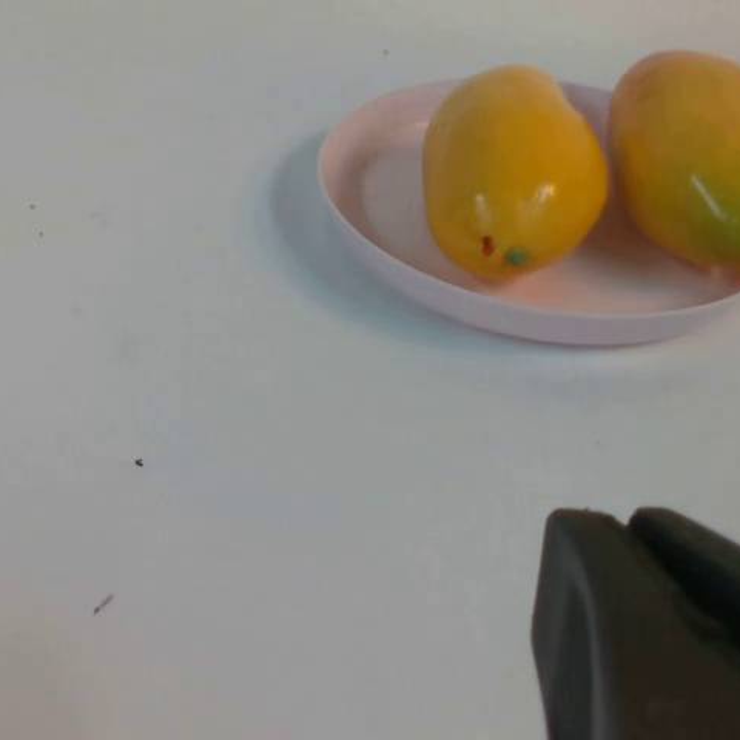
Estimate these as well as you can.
How far should the yellow fruit at (515, 162) move left/right, up/down and forward/back, in the camera's frame, to reach where the pink plate at (622, 292) is? In centimeters, please. Count right and up and forward as positive. Answer in JSON.
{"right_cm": 4.9, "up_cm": -4.0, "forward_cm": 3.3}

width of the yellow fruit at (515, 162) less than 14 cm? Answer in JSON.
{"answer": true}

